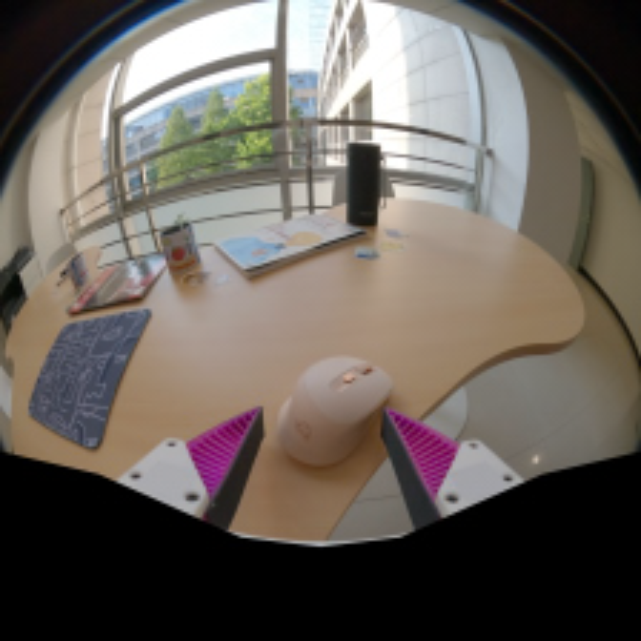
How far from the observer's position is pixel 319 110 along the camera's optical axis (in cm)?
126.7

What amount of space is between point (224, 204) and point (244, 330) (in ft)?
5.676

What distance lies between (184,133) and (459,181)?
7.276ft

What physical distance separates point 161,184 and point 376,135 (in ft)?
5.514

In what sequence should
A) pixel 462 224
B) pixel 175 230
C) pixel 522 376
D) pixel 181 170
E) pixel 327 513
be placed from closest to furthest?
pixel 327 513 → pixel 175 230 → pixel 462 224 → pixel 522 376 → pixel 181 170

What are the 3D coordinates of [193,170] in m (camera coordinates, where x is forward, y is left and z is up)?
(1.441, 0.957, 1.119)

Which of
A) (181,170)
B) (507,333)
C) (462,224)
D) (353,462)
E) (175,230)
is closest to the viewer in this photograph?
(353,462)

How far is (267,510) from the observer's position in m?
0.145

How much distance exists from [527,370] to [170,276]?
75.16 inches

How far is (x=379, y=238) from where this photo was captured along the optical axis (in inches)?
20.55

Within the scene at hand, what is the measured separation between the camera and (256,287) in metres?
0.378

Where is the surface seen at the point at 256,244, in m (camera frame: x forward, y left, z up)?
(0.487, 0.133, 0.154)

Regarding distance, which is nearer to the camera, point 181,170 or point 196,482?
point 196,482

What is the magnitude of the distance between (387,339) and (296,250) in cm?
25.5

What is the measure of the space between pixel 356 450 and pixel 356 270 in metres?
0.299

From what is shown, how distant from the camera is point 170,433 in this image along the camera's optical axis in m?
0.190

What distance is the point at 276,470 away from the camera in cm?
17.3

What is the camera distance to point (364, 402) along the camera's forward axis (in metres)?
0.187

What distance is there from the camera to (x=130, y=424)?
0.189m

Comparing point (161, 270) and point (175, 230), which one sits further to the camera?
point (161, 270)

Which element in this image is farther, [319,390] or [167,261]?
[167,261]

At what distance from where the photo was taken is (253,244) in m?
0.487

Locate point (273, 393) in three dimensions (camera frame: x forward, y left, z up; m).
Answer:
(0.233, 0.046, -0.071)
